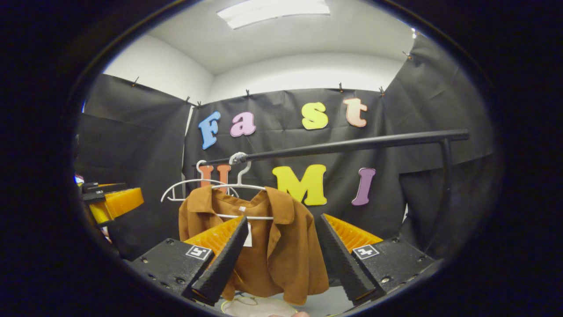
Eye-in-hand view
Q: For the point at x=315, y=182 and the brown collared shirt at x=281, y=246, whose distance to the camera is larger? Reply in plain English.
A: The point at x=315, y=182, I'd say.
Q: The point at x=203, y=97 closer than the black rail at x=352, y=144? Answer yes or no.
A: No.
Q: What's the distance to the point at x=302, y=230 from the camera position? Reply in plain English.
A: It's about 31.0 centimeters away.
Q: Which is closest to the camera between the point at x=319, y=156 and the point at x=197, y=116? Reply in plain English.
A: Closer: the point at x=319, y=156
Q: what depth is the point at x=222, y=156 at
Reply in plain English.
A: About 98.9 centimeters from the camera.
